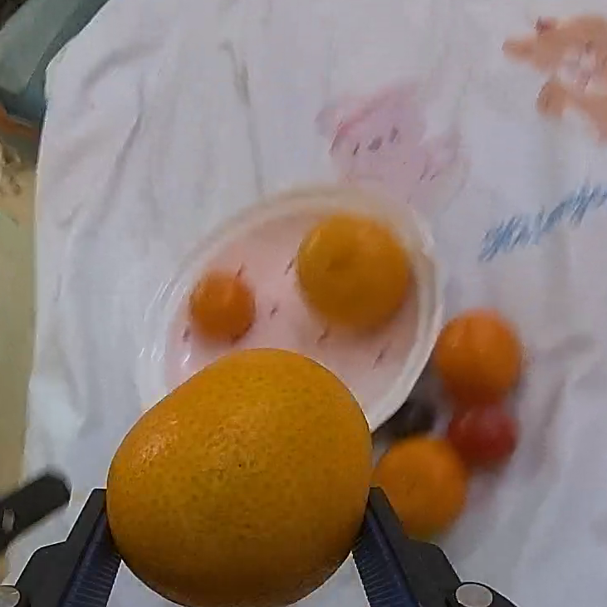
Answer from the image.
Seen from the camera, is the motion right or left when the hand shifts sideways from where the pink bear at (384,148) is to where the big orange at (237,489) is? left
If this camera image were flipped horizontally once, which side of the big orange at (237,489) would the pink bear at (384,148) be on: right or left? left
Suppose a sound pulse were emitted from the camera. Which would it hit sooner, the pink bear at (384,148) or the big orange at (237,489)? the big orange
